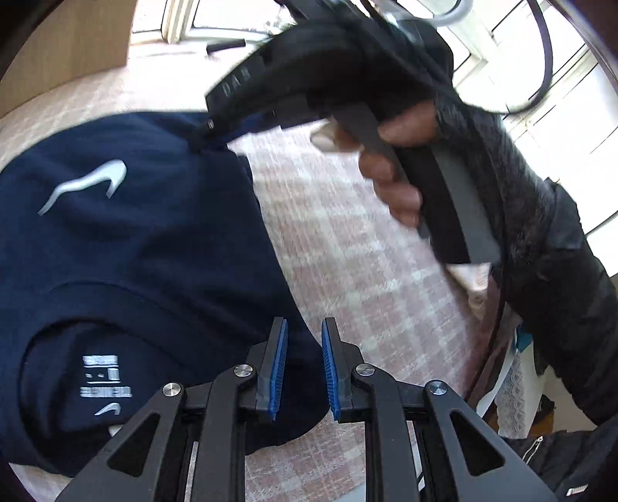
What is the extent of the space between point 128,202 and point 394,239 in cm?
23.1

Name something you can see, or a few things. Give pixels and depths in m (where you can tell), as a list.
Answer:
- black sleeve (540,251)
- pink-and-white checked cover (347,251): 0.199 m
- navy T-shirt (135,251): 0.103 m

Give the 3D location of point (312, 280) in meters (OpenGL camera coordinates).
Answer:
(0.004, -0.014, -0.175)

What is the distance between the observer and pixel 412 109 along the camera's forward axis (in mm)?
88

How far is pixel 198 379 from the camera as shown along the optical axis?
96 millimetres

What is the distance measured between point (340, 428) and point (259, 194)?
179 millimetres

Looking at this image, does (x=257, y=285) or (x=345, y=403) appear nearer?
(x=345, y=403)

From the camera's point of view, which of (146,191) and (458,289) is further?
(458,289)

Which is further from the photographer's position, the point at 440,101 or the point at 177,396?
the point at 440,101

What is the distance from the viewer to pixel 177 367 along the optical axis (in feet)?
0.308

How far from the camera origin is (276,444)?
97mm

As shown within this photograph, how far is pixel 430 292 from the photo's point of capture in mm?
222

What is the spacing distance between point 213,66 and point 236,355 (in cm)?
39.3

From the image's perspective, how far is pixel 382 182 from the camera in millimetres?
120

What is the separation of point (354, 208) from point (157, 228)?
6.88 inches

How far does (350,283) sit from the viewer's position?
0.187m

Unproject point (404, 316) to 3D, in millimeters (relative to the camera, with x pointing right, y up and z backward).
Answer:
(87, -49, -196)

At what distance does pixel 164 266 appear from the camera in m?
0.109
